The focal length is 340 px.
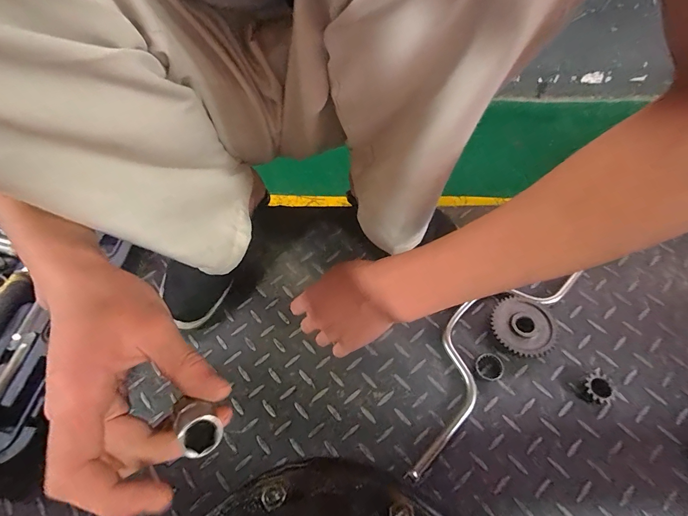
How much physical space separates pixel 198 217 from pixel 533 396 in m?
0.415

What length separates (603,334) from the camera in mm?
409

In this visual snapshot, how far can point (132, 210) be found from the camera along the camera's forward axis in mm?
247

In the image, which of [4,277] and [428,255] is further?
[4,277]

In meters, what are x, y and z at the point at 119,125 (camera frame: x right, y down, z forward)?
(-0.134, -0.079, 0.202)

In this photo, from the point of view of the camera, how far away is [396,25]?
15.7 centimetres

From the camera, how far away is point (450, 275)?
10.06 inches

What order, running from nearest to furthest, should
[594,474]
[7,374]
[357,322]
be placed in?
[357,322] → [594,474] → [7,374]

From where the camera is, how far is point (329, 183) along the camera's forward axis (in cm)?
117.1

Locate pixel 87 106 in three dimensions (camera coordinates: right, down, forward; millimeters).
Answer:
(-136, -80, 179)

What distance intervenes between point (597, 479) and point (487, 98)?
0.403 meters

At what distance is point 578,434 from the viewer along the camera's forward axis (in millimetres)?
365

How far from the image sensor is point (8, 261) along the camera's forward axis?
1.580 ft

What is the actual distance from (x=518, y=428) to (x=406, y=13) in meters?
0.406

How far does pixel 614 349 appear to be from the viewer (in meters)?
0.401

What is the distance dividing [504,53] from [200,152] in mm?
254

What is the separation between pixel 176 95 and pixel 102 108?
54mm

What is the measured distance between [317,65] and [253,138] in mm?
171

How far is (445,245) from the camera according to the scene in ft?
0.848

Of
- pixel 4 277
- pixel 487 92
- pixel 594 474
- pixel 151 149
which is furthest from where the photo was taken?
pixel 4 277

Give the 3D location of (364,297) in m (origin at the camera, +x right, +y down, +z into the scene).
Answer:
(0.017, 0.033, 0.284)

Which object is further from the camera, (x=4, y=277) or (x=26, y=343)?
(x=4, y=277)

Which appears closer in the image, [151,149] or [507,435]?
[151,149]
